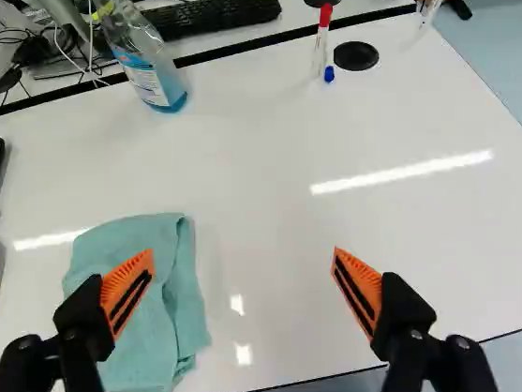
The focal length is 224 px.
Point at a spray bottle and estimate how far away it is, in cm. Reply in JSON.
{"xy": [173, 94], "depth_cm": 41.9}
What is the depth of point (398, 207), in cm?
32.0
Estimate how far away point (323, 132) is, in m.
0.387
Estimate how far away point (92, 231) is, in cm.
34.0
